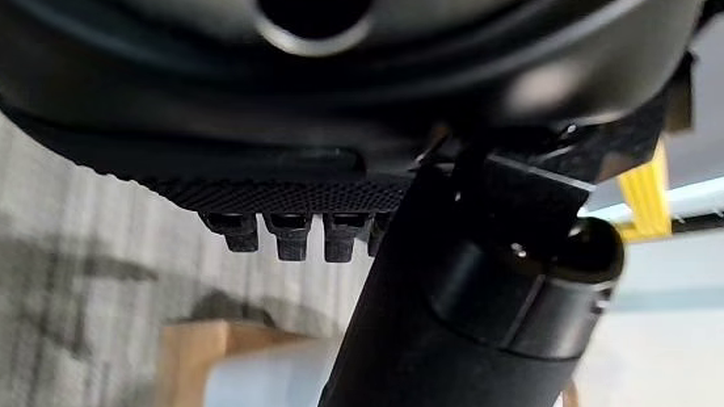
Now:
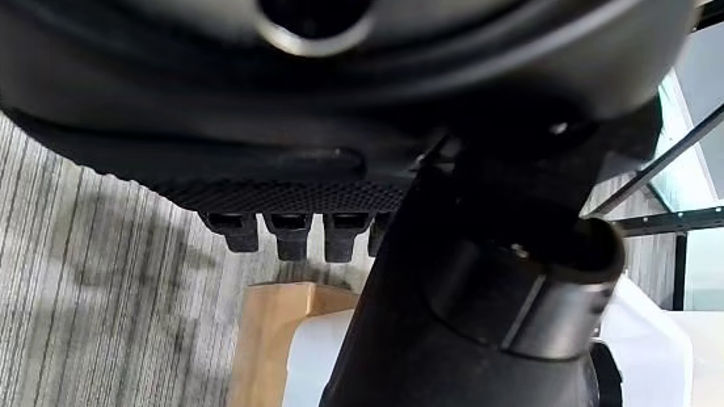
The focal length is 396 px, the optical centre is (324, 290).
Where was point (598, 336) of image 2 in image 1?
hidden
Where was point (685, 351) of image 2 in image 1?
hidden
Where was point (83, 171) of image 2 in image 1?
out of view
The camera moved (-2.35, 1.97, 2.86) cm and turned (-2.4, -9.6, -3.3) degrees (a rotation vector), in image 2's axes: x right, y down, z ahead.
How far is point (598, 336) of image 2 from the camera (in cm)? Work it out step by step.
In image 1: hidden, so can't triangulate
Depth by eye ≈ 47.1 cm
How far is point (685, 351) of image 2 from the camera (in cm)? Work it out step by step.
In image 1: hidden, so can't triangulate
Depth by eye ≈ 46.2 cm
